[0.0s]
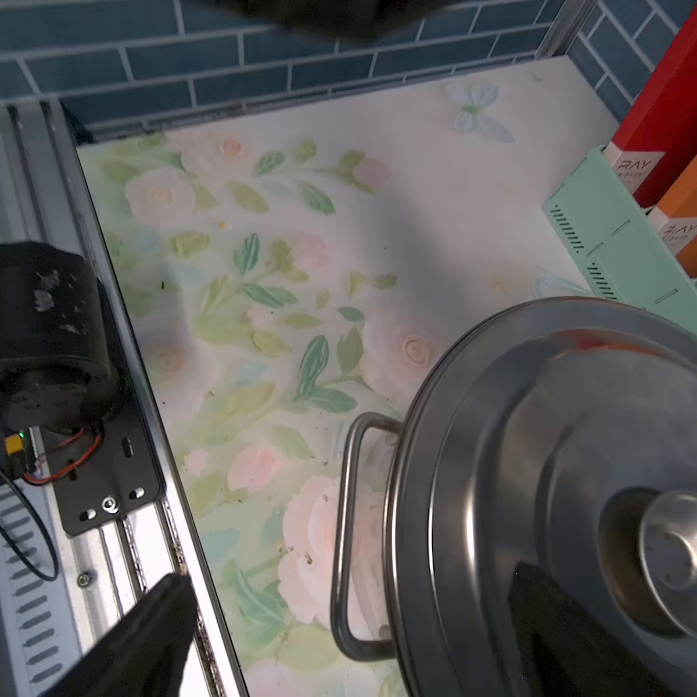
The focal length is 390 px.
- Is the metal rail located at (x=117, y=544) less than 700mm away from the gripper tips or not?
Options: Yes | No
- Yes
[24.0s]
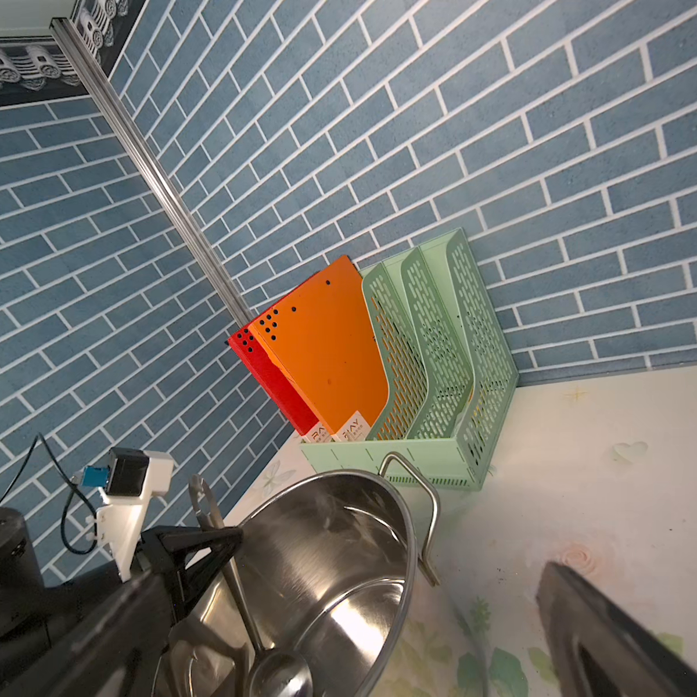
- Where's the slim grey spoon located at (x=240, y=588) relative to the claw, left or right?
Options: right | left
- left
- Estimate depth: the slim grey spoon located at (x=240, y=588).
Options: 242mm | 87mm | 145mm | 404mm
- 404mm
